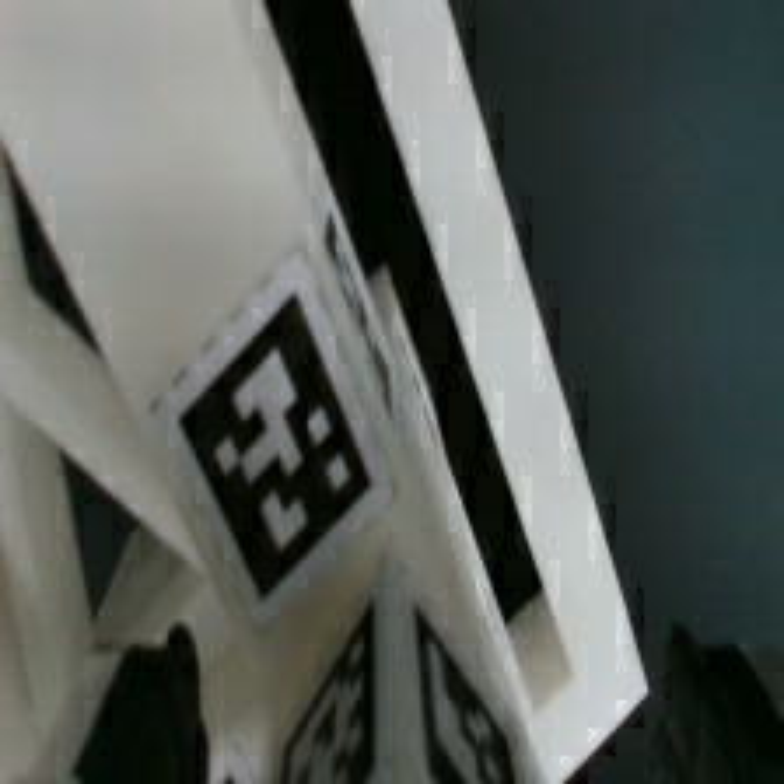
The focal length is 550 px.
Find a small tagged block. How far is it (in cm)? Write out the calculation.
Position in the image: (267, 428)
Edge pixels: (186, 482), (358, 404)
Apparent size = sqrt((358 - 186)^2 + (482 - 404)^2) = 189 px
True size ≈ 2.7 cm
Depth = focal length * true size / apparent size = 550 * 2.7 / 189 = 7.9 cm
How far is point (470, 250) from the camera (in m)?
0.150
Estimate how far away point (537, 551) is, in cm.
16.9
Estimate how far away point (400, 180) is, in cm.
17.1
